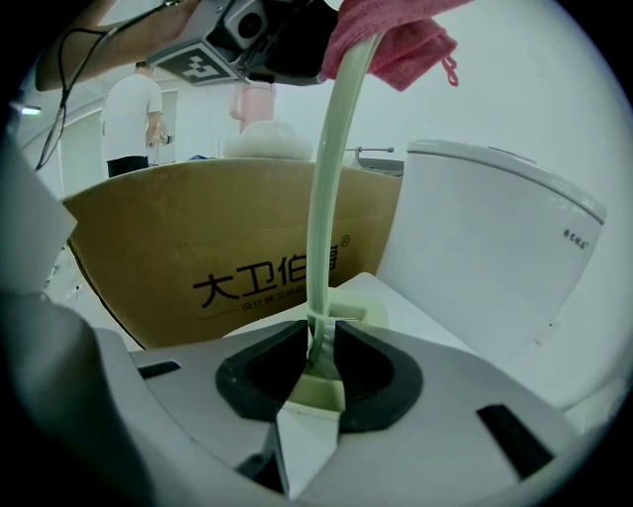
Relative to the camera, the spot at pixel (421, 292) sits at a depth of 0.261 m.
Relative to the camera, the spot at pixel (285, 292) sits at a depth of 0.363 m.
Relative to the camera, the spot at pixel (289, 291) sits at a depth of 0.369 m.
